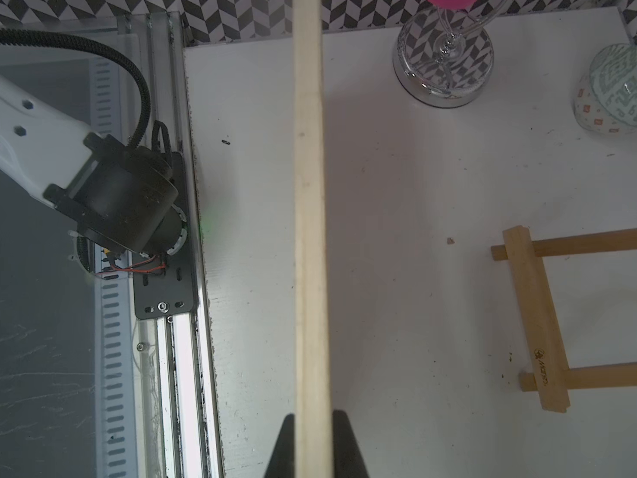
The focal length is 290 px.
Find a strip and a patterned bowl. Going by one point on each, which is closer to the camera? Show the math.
Strip: pixel (311, 219), depth ≈ 7.5 cm
Patterned bowl: pixel (625, 92), depth ≈ 41.7 cm
Compare the depths: 7.5 < 41.7
Closer: strip
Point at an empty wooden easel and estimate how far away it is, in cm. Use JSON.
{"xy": [535, 317], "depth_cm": 32.9}
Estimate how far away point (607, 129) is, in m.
0.420
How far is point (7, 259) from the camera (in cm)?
35.0
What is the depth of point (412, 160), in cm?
41.6
